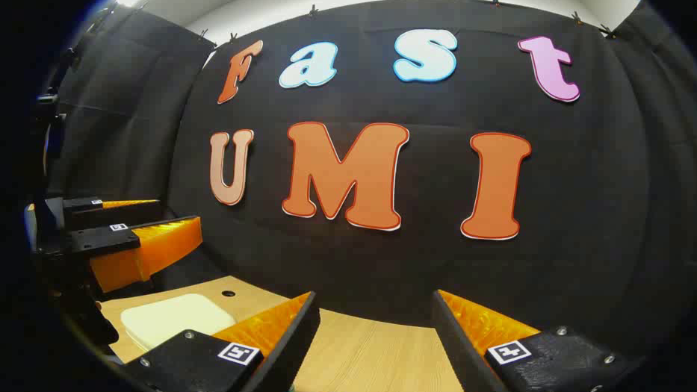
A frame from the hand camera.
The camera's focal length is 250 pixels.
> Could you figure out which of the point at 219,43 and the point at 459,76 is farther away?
the point at 219,43
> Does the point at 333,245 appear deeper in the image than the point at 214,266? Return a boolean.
false
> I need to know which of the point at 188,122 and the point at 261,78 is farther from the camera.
the point at 188,122
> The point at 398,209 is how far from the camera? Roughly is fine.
approximately 0.59 metres
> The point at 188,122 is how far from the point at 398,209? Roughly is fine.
approximately 1.13 metres
